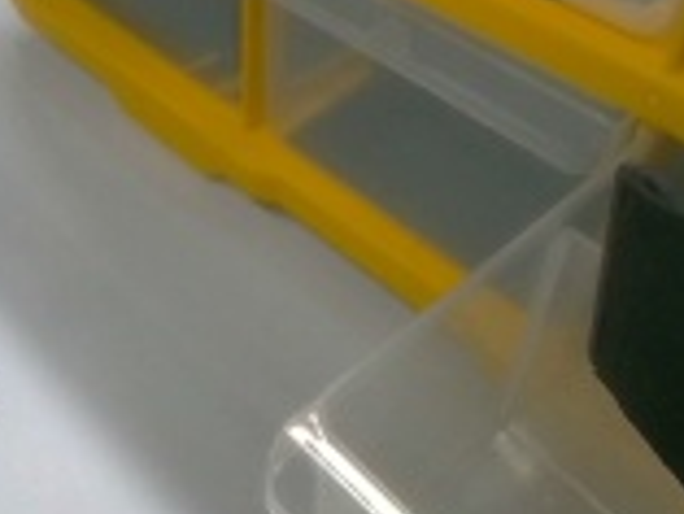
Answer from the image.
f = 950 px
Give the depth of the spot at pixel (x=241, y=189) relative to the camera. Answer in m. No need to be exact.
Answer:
0.33 m
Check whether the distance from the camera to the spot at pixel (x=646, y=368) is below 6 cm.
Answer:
no
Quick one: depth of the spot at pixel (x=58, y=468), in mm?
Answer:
257 mm
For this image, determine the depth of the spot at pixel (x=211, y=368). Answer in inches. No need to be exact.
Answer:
11 in
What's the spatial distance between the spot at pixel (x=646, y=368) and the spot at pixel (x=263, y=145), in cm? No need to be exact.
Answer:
22 cm
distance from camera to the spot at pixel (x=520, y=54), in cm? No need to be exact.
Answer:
21 cm
